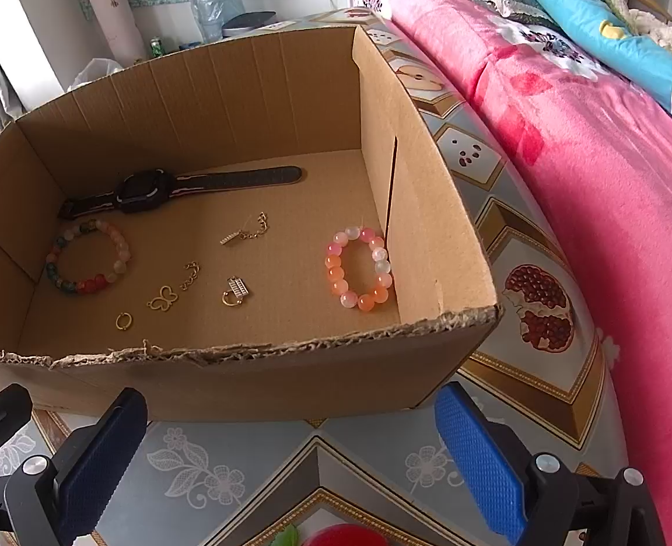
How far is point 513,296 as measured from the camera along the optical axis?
208mm

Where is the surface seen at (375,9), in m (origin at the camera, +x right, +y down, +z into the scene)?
(0.107, -0.572, 0.623)

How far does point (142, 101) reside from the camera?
22.6 centimetres

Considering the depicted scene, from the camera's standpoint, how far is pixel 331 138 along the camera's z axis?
0.925ft

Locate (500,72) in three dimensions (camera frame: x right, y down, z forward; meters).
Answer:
(0.201, -0.235, 0.342)

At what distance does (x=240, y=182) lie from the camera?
27.2cm

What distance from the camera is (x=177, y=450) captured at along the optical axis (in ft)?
0.55

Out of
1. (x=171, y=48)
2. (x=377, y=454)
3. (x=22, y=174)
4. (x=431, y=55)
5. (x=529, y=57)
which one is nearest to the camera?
(x=377, y=454)

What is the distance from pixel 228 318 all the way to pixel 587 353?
0.760 ft

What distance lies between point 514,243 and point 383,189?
101 millimetres

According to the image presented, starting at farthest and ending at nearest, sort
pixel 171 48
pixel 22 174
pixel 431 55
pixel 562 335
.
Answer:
pixel 171 48, pixel 431 55, pixel 22 174, pixel 562 335

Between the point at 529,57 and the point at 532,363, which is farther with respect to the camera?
the point at 529,57

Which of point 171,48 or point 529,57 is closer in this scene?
point 529,57

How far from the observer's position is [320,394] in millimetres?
127

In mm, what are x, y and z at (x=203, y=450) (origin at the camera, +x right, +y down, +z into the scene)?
(-70, 96, 167)

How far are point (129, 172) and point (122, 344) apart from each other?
0.16 meters

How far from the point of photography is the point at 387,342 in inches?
3.44

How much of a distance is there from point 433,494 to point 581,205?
250mm

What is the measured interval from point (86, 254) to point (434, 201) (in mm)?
267

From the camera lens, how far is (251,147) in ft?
0.92

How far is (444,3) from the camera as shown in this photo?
45.9 centimetres

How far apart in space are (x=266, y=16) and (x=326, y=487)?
6.156ft

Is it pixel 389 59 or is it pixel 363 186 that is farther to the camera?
pixel 389 59
